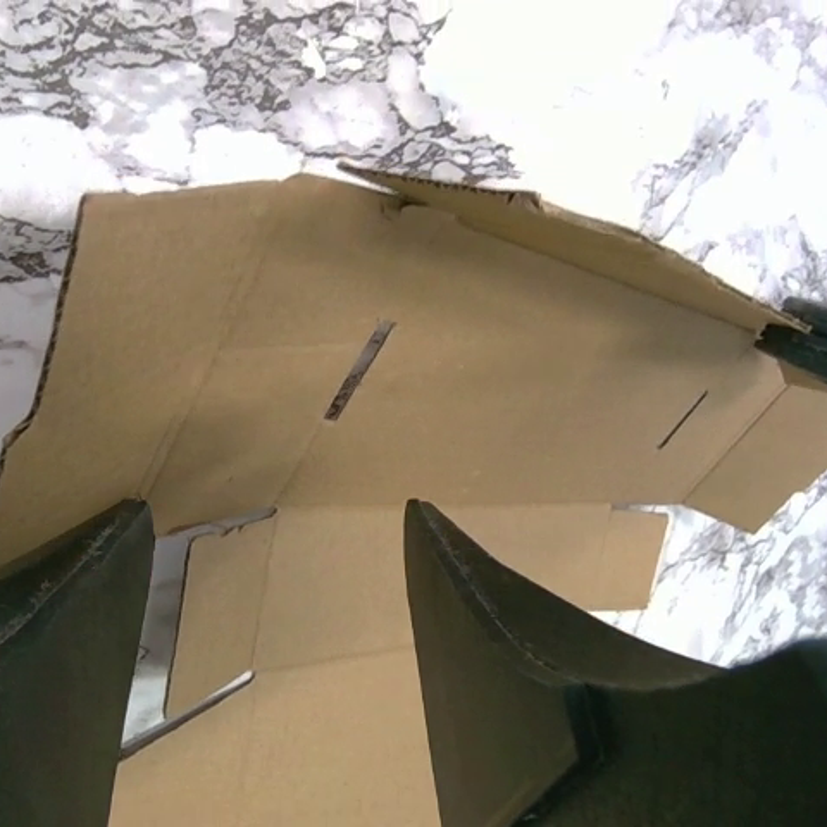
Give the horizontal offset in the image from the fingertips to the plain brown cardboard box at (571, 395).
Right 9.4 centimetres.
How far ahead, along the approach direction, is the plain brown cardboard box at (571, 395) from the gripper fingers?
8.4 centimetres.
